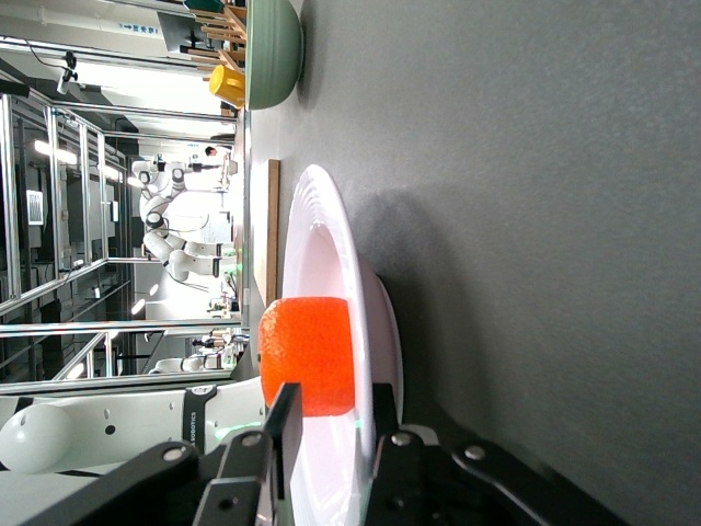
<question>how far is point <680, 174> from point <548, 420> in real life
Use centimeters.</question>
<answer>Looks like 6.5 centimetres.</answer>
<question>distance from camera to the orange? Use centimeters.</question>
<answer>Estimated at 20.3 centimetres.</answer>
